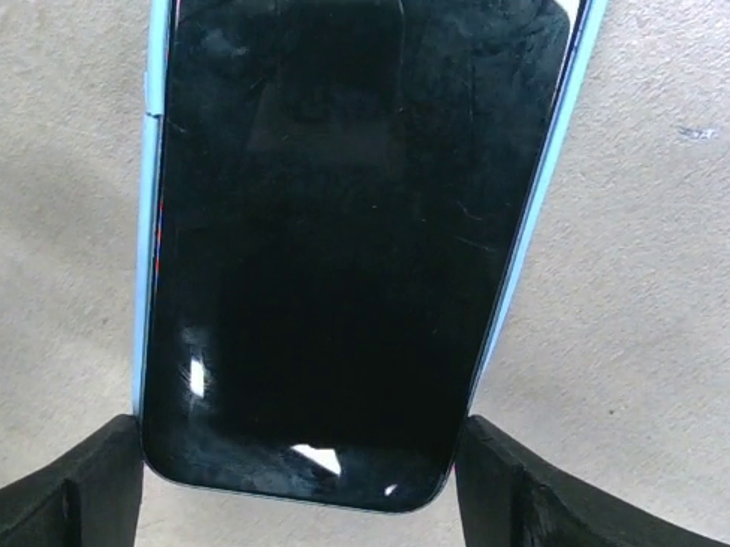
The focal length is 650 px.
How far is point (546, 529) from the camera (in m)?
0.093
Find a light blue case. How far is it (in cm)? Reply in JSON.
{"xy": [157, 39], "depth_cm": 11.6}
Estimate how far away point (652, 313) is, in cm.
14.7
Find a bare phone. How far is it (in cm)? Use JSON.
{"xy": [359, 112], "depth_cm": 11.8}
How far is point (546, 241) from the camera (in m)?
0.141
